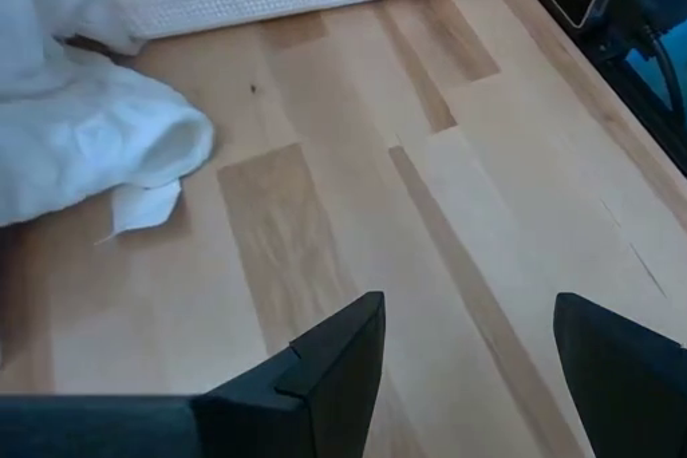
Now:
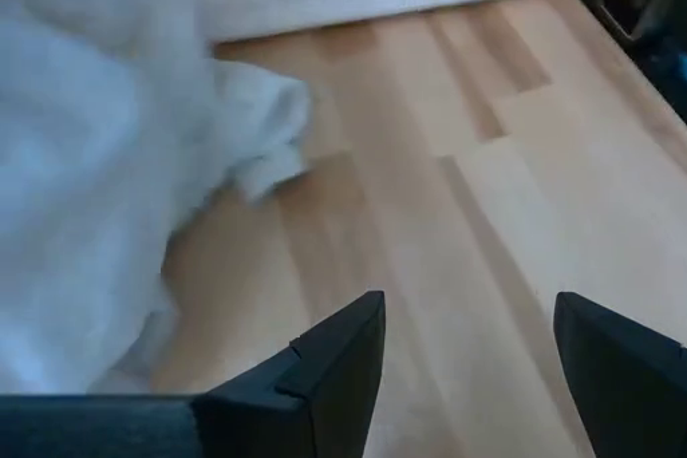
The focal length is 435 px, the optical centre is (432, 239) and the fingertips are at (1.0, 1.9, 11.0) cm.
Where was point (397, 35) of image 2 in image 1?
[345, 23]
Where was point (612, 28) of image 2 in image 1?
[559, 17]
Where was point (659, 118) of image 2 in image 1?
[607, 107]
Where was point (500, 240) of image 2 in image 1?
[452, 231]
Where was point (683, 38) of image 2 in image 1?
[626, 28]
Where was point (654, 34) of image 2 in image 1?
[599, 23]
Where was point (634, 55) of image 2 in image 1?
[581, 44]
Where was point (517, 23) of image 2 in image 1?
[466, 10]
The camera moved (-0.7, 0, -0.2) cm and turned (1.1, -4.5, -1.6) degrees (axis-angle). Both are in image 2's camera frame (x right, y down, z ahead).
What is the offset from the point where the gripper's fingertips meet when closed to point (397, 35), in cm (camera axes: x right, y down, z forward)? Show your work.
In image 1: (345, 23)
Lens distortion: small
With the camera's turn undone = (345, 23) rotated by (-1.1, 4.5, 1.6) degrees = (386, 34)
Parallax in x = 386 − 397 = -11 px
Pixels from centre = 386 − 432 = -46 px
Depth = (focal length × move right − pixels from centre × move ahead) / parallax = (435 × (-0.7) − (-46) × (-0.2)) / (-11) = (-304.5 − 9.2) / (-11) = -313.7 / (-11) = 28.5 cm
Right of the camera = (x − centre x) × depth / focal length = (397 − 432) × 28.5 / 435 = -2.3 cm
Down from the camera = (y − centre y) × depth / focal length = (35 − 239) × 28.5 / 435 = -13.4 cm
Offset = (right, down, depth) − fingertips = (-2.3, -13.4, 28.5) − (1.0, 1.9, 11.0) = (-3.3, -15.3, 17.5) cm
Is that point where the fingertips would close? no
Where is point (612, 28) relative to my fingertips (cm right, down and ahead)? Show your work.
In image 1: (559, 17)
Lens distortion: small
With the camera's turn undone = (559, 17) rotated by (-1.1, 4.5, 1.6) degrees = (602, 26)
Parallax in x = 602 − 612 = -10 px
Pixels from centre = 602 − 432 = 170 px
Depth = (focal length × move right − pixels from centre × move ahead) / parallax = (435 × (-0.7) − 170 × (-0.2)) / (-10) = (-304.5 − (-34)) / (-10) = -270.5 / (-10) = 27.1 cm
Right of the camera ≈ 11.3 cm
Down from the camera ≈ -13.2 cm
Offset = (right, down, depth) − fingertips = (11.3, -13.2, 27.1) − (1.0, 1.9, 11.0) = (10.3, -15.1, 16.1) cm
Is that point where the fingertips would close? no
